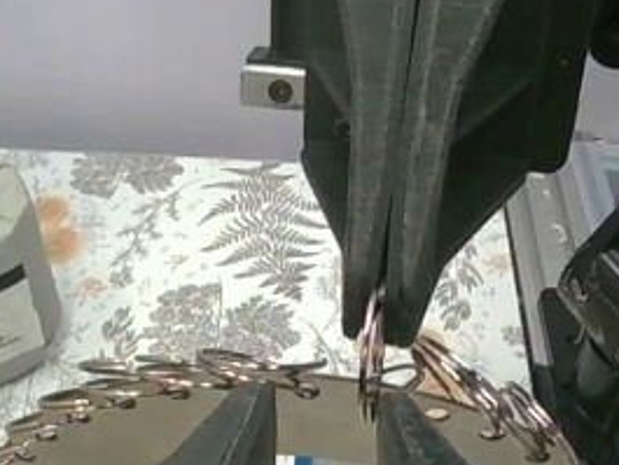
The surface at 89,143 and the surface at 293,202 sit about 7.9 inches from each other.
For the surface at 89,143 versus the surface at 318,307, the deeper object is the surface at 89,143.
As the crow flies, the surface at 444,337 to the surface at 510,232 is 5.1 inches.
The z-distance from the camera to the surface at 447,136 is 6.1 inches.
